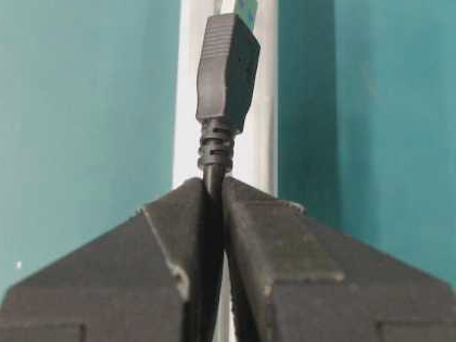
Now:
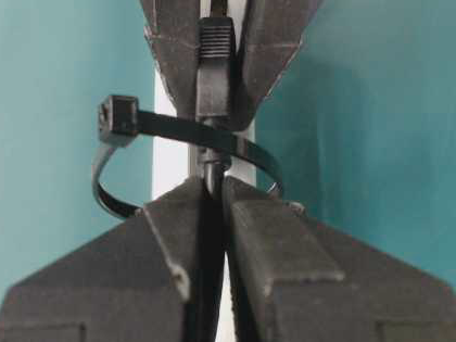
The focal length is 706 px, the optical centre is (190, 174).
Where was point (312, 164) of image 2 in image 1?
out of view
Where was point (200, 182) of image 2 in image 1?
on the gripper
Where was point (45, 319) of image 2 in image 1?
on the gripper
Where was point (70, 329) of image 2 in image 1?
on the gripper
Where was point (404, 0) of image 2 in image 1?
out of view
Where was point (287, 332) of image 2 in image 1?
on the gripper
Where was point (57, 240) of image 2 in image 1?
out of view
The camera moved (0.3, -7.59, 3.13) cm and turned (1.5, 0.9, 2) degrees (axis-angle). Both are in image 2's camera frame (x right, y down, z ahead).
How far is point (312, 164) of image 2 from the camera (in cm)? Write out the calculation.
Same point in image 1: out of view, so can't triangulate
Estimated depth ≈ 22.2 cm
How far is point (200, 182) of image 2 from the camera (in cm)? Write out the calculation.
Same point in image 1: it moves with the camera, so can't triangulate
Estimated depth ≈ 14.8 cm
